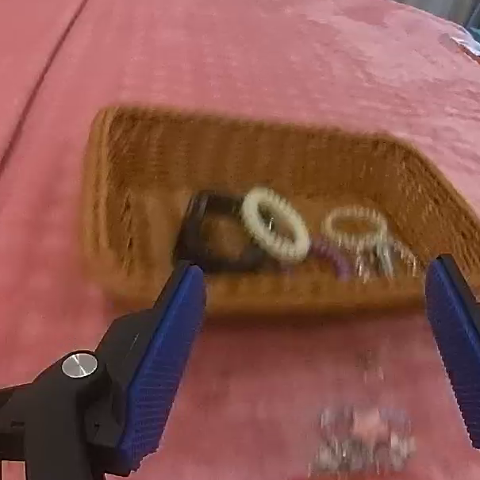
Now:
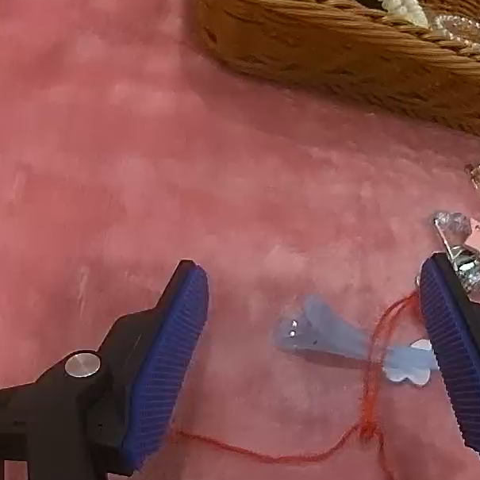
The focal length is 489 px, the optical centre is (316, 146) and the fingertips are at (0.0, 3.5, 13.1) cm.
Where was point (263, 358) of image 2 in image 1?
out of view
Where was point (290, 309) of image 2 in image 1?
out of view
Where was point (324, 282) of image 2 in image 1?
out of view
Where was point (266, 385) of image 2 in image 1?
out of view
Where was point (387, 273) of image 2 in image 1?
[280, 470]
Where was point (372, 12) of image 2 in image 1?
[243, 272]
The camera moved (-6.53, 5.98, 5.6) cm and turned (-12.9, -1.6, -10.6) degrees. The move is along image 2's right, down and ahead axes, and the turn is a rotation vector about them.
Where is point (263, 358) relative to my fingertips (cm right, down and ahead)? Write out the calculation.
Match in image 1: out of view, so can't triangulate
Depth by eye ≈ 13.8 cm
Right of the camera ≈ -1.6 cm
Down from the camera ≈ 6.4 cm
From the fingertips = (right, down, depth) − fingertips = (-1.6, 6.4, 13.8) − (0.0, 3.5, 13.1) = (-1.6, 2.9, 0.7) cm
Between the fingers? no
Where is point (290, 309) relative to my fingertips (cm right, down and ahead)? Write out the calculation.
Match in image 1: out of view, so can't triangulate
Depth by eye ≈ 15.4 cm
Right of the camera ≈ -0.8 cm
Down from the camera ≈ 5.3 cm
From the fingertips = (right, down, depth) − fingertips = (-0.8, 5.3, 15.4) − (0.0, 3.5, 13.1) = (-0.8, 1.8, 2.3) cm
Between the fingers? no
